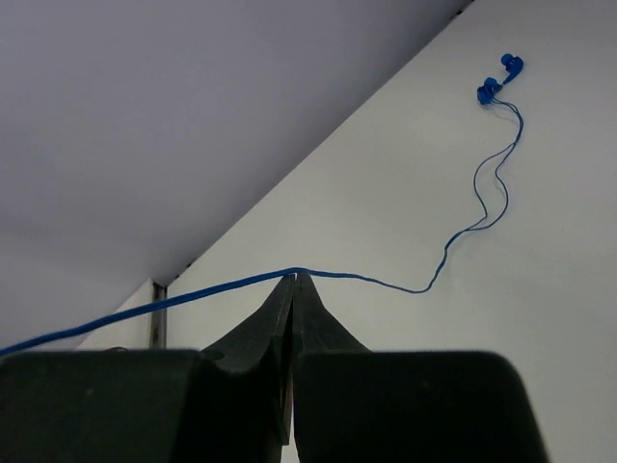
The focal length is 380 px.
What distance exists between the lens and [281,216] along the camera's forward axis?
0.527m

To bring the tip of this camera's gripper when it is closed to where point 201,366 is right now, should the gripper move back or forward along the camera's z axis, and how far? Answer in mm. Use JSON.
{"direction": "back", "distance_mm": 114}

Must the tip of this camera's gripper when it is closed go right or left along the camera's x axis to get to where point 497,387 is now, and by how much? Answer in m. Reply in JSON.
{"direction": "right", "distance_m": 0.021}

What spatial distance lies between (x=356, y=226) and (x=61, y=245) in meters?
0.493

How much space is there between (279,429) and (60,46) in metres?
0.608

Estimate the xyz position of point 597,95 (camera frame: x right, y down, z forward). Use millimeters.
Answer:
(235, -114, 308)

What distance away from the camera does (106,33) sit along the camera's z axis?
0.503m

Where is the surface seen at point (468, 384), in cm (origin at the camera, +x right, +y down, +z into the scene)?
(1.3, 1.2, 3.1)

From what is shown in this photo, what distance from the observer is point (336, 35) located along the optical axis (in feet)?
1.921

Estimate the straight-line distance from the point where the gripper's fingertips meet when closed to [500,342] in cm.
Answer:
16.2

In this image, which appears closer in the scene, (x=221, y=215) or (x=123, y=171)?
(x=123, y=171)

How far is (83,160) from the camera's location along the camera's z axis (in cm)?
56.2

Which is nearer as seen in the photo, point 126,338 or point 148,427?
point 148,427

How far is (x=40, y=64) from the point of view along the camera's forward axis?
49.8 centimetres

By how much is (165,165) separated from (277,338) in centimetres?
57.5

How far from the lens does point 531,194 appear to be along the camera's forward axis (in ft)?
0.956

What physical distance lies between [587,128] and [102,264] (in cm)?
68.0

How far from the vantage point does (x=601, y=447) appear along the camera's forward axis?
18.1 centimetres

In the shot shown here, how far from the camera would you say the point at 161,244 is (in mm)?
654

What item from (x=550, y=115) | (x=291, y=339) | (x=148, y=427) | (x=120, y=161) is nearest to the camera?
(x=148, y=427)

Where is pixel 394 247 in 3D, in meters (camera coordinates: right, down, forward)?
(0.078, 0.012, 0.351)

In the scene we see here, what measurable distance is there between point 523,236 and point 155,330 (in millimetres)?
496

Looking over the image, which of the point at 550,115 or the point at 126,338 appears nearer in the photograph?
the point at 550,115

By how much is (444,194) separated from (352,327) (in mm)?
148

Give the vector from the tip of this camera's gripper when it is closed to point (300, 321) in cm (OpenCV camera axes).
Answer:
(0.3, 0.3, -5.4)

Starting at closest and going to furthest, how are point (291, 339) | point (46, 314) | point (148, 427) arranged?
point (148, 427), point (291, 339), point (46, 314)

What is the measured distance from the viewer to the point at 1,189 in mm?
548
